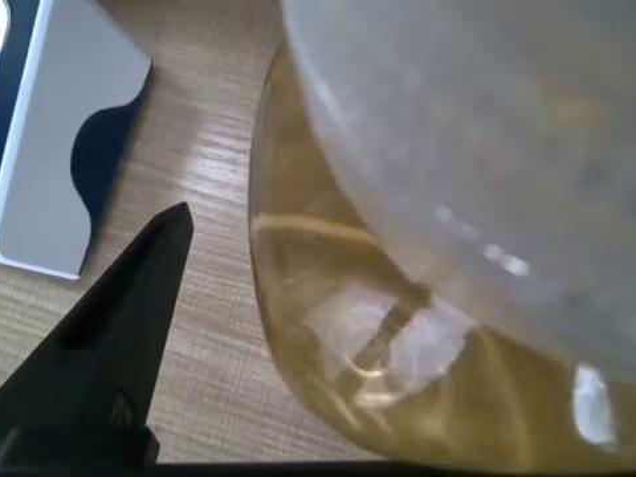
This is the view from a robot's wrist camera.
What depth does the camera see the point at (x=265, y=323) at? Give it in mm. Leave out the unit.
168
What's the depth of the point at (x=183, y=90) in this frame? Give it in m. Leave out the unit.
0.186
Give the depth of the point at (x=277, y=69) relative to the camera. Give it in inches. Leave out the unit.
7.3
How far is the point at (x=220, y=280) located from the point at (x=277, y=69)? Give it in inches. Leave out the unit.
3.6
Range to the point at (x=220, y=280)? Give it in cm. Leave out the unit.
17.2
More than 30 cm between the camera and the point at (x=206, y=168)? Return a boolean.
False
